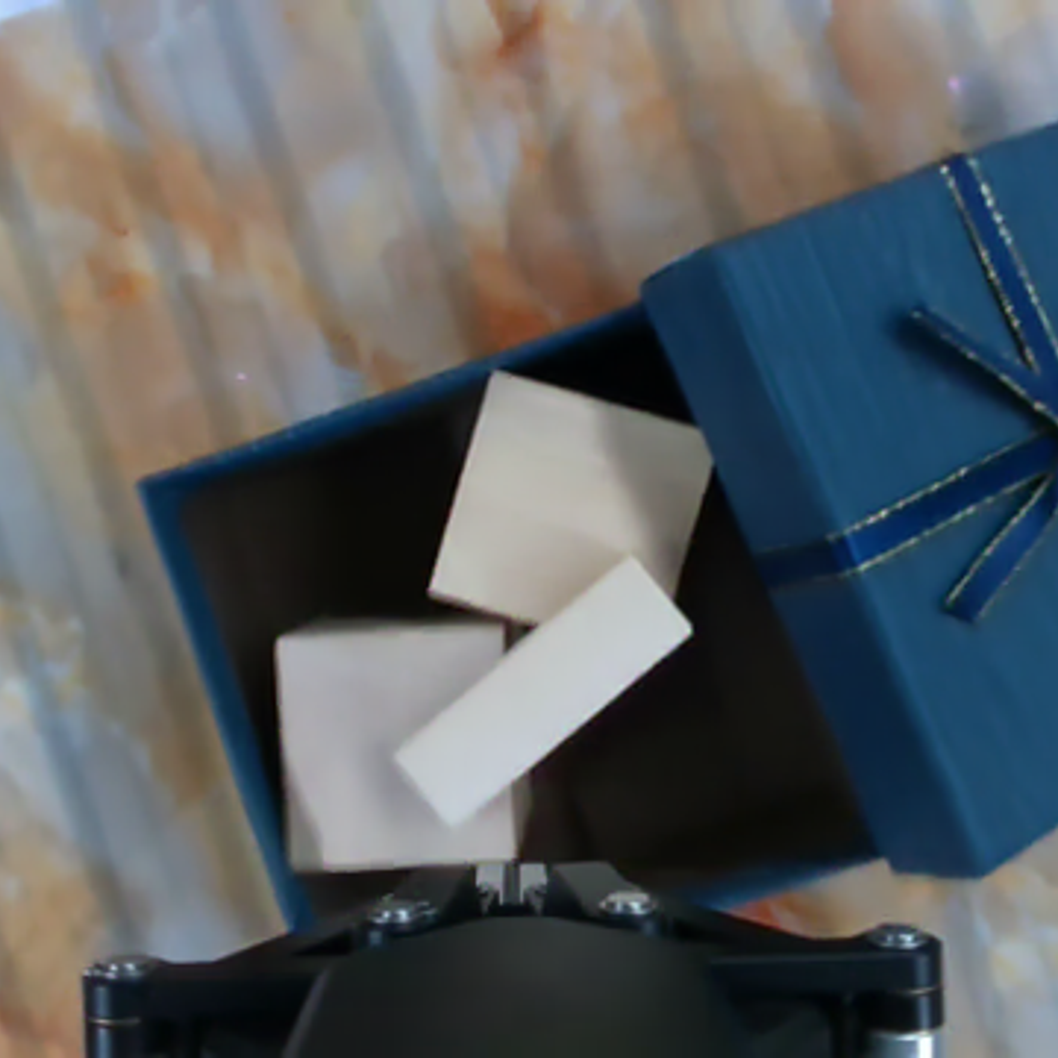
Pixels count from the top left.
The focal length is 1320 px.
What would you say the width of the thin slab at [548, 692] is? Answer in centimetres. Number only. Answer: 2.4
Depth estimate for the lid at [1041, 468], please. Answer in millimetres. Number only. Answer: 315
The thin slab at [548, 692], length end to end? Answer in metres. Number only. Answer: 0.076
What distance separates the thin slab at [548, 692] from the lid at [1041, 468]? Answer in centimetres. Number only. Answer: 12.9
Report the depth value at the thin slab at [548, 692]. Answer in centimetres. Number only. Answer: 32.0
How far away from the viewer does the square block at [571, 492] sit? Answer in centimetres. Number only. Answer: 33.4
